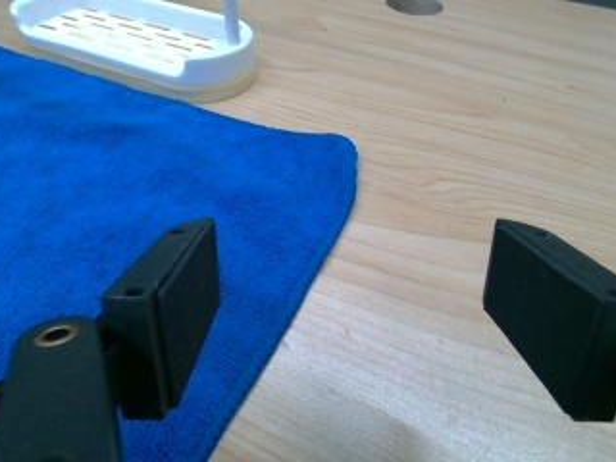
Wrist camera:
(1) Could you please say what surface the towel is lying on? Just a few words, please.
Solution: On a wooden tabletop
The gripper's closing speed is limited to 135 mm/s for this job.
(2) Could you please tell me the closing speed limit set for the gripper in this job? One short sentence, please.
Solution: The gripper's closing speed is limited to 135 mm/s.
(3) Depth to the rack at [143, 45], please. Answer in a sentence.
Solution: Its depth is about 26.5 centimeters.
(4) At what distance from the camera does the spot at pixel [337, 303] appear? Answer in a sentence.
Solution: It's about 15.6 centimeters away.
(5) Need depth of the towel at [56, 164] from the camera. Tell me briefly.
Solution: Looks like 20.0 centimeters.
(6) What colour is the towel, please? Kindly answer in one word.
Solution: Blue
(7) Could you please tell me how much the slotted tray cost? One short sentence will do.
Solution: I'm sorry, but the tray's price can't be determined from the photo.
